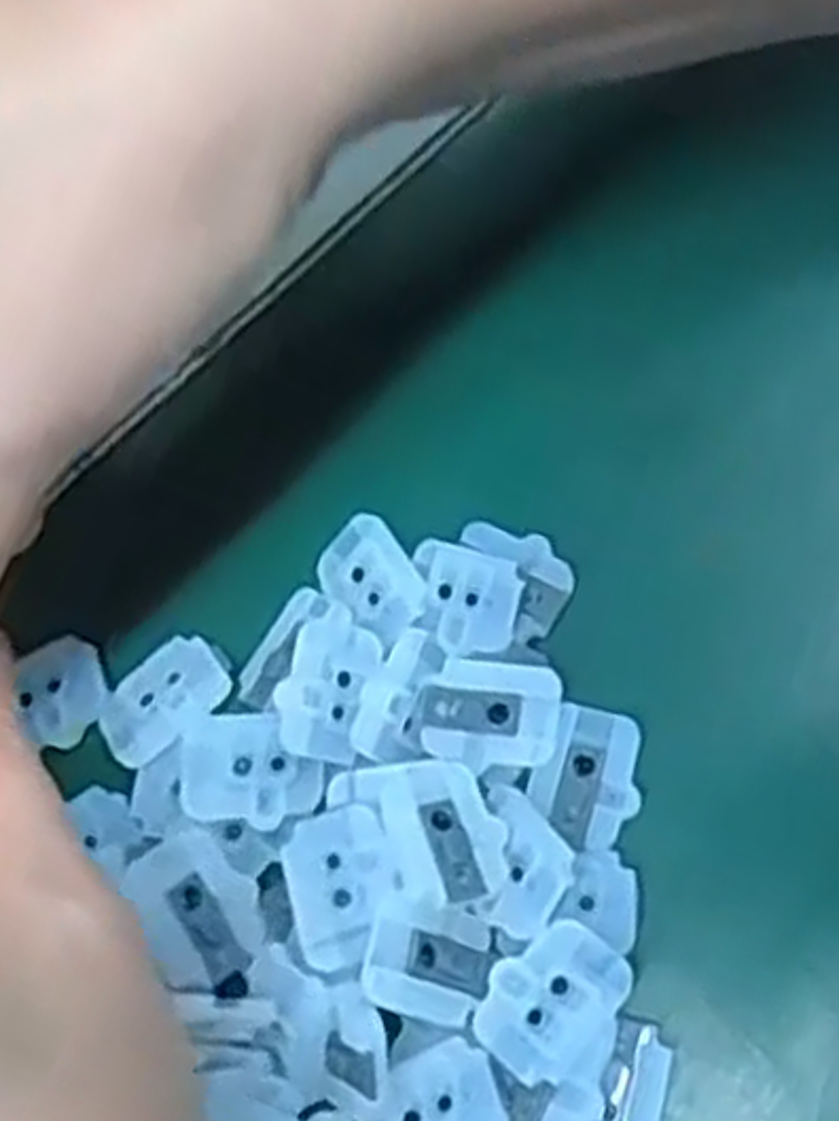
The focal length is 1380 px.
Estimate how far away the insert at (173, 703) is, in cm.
22.8
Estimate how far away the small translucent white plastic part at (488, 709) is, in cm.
21.9
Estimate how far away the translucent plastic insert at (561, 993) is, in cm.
19.8
